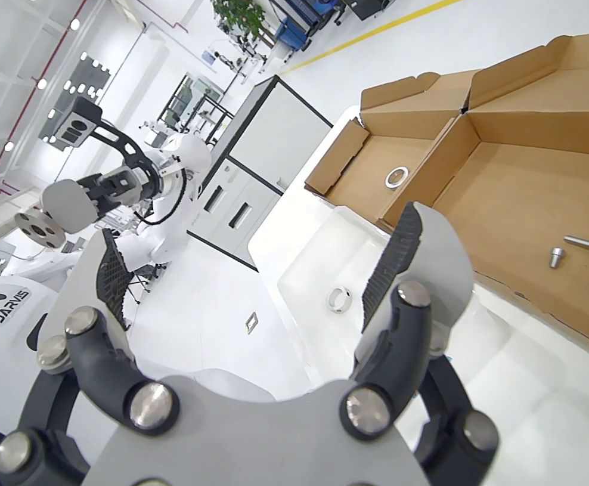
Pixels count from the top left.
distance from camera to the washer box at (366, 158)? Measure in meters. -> 0.71
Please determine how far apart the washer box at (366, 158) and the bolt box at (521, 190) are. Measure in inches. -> 14
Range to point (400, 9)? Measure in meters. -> 2.81
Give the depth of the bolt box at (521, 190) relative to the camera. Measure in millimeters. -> 399
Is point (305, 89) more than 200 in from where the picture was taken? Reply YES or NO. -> NO.
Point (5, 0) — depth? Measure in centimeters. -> 267
